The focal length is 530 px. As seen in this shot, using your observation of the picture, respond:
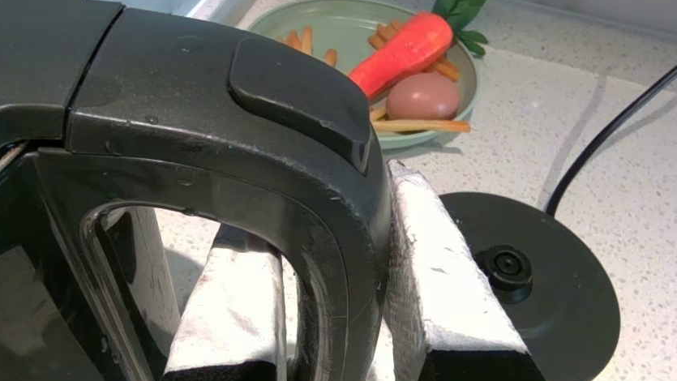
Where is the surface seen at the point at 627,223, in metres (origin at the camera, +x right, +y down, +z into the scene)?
(0.202, 0.024, 0.390)

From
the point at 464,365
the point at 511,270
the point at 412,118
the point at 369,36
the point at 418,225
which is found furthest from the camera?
the point at 369,36

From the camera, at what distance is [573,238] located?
349 millimetres

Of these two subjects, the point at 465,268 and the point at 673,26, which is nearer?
the point at 465,268

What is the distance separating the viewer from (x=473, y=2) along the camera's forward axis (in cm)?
45.1

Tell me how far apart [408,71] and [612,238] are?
0.624 feet

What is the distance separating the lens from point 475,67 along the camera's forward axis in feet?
1.473

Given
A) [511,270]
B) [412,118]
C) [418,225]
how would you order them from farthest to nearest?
[412,118]
[511,270]
[418,225]

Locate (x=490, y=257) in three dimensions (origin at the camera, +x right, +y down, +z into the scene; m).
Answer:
(0.087, 0.039, 0.314)

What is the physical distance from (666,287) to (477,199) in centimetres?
13.1

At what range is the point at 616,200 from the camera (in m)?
0.404

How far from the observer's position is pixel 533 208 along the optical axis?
1.192ft

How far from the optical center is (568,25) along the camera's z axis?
1.656 feet

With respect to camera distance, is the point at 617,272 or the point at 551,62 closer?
the point at 617,272

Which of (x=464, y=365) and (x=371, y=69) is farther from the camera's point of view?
(x=371, y=69)

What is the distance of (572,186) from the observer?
407mm

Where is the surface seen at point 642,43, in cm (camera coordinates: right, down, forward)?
(26.9, -13.0, 50.0)

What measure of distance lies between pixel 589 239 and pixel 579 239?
1.17 inches

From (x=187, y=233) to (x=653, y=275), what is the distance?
30.5cm

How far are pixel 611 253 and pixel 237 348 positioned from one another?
0.352 metres

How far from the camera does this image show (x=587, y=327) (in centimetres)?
30.7

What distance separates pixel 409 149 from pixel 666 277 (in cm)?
18.9

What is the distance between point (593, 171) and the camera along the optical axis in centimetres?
42.3
